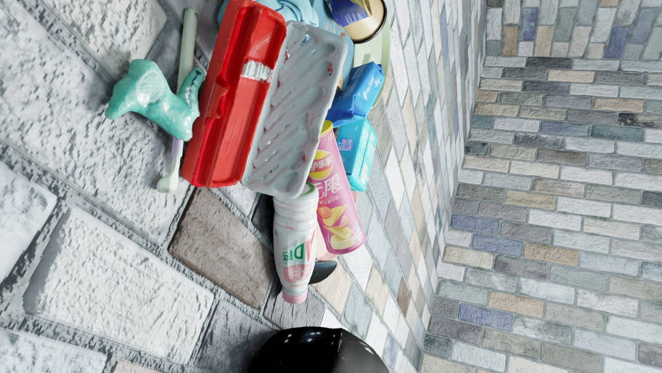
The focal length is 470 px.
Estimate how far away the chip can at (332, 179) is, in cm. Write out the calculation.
Edge pixels: (324, 122), (358, 248)
Actual span across the line of sight ≈ 20.6 cm
Apparent span = sqrt((358 - 324)^2 + (248 - 122)^2) = 131 px
Distance = focal length * actual span / apparent span = 470 * 20.6 / 131 = 73.9 cm
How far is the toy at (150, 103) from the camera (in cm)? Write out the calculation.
Edge pixels: (113, 88), (199, 113)
Actual span across the line of sight ≈ 8.4 cm
Apparent span = sqrt((199 - 113)^2 + (113 - 88)^2) = 90 px
Distance = focal length * actual span / apparent span = 470 * 8.4 / 90 = 43.9 cm
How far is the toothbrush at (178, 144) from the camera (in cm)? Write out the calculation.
Edge pixels: (194, 10), (166, 193)
Actual span across the line of sight ≈ 18.7 cm
Apparent span = sqrt((194 - 166)^2 + (193 - 10)^2) = 185 px
Distance = focal length * actual span / apparent span = 470 * 18.7 / 185 = 47.5 cm
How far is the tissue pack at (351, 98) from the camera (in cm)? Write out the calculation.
Edge pixels: (373, 61), (334, 127)
Actual span across the line of sight ≈ 12.9 cm
Apparent span = sqrt((373 - 334)^2 + (127 - 61)^2) = 77 px
Distance = focal length * actual span / apparent span = 470 * 12.9 / 77 = 78.7 cm
